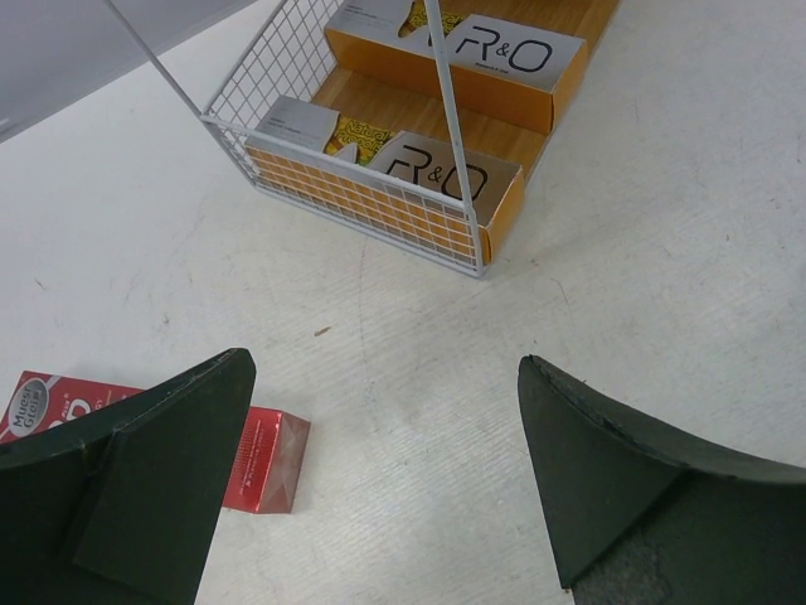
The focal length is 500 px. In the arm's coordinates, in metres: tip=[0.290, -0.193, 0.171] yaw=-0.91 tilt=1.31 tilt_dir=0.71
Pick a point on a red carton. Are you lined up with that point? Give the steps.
Red carton: pixel (45, 400)
Spot straight below the gripper: (448, 444)
Offset right in the image: about -0.253 m
Offset up in the image: about 0.026 m
Image right, in the arm's axes = (cos(yaw), sin(yaw)) = (cos(-0.91), sin(-0.91)) = (0.614, -0.790)
Image up, in the arm's axes = (-sin(yaw), cos(yaw)) = (0.790, 0.614)
Move = offset right * image right + offset up * image up = -0.253 * (0.614, -0.790) + 0.026 * (0.790, 0.614) = (-0.135, 0.216) m
Goal = tip + move = (0.290, -0.193) + (-0.135, 0.216) = (0.155, 0.023) m
Length of the move = sqrt((-0.135)^2 + 0.216^2) = 0.255 m
Lined up (within 0.02 m)? 0.255 >= 0.02, so no
